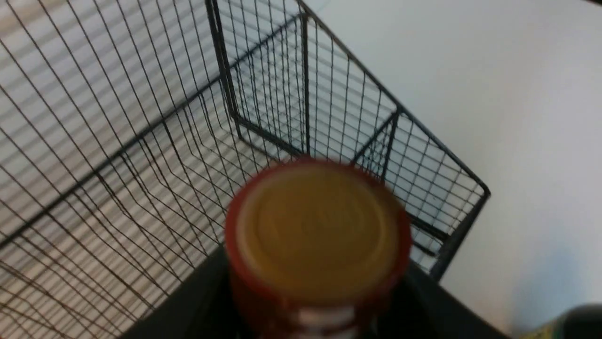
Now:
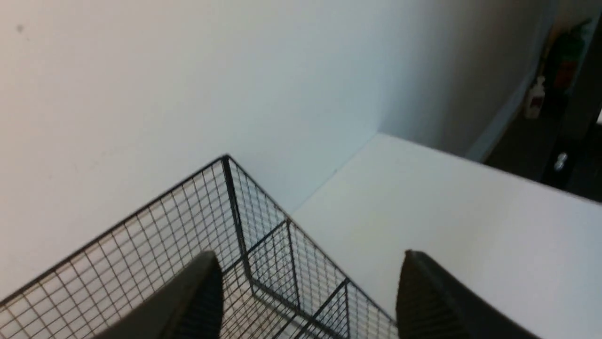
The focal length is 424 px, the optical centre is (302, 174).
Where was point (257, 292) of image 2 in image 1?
[246, 134]
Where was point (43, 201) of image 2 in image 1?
out of view
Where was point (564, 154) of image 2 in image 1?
out of view
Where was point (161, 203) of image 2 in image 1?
out of view
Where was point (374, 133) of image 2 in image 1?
out of view
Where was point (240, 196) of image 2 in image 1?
out of view
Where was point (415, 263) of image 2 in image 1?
on the gripper
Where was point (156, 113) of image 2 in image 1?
out of view
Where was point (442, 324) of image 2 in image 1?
on the gripper
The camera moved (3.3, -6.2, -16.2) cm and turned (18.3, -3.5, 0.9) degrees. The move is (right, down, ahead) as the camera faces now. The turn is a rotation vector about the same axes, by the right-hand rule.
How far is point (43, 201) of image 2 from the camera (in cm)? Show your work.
Match in image 1: out of view, so can't triangulate
Estimated depth ~ 39.6 cm
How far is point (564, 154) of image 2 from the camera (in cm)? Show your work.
Match in image 1: out of view, so can't triangulate
Estimated depth ~ 84.1 cm
